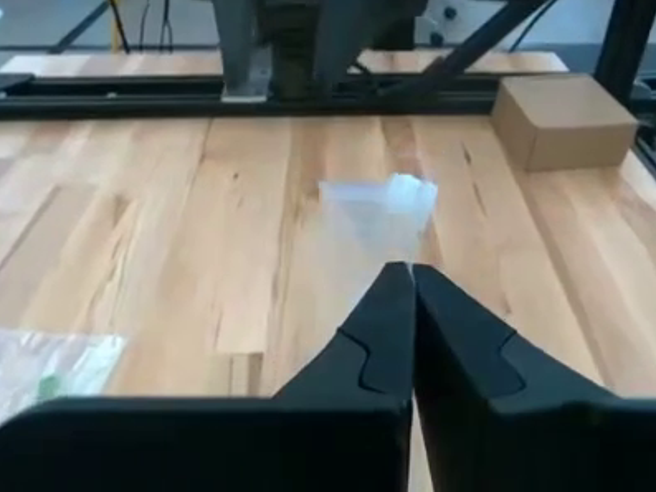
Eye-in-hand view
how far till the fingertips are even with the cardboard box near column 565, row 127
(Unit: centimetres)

Around 40 cm to go.

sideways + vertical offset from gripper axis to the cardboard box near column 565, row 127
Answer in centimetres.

Move the gripper 18 cm right and 5 cm down.

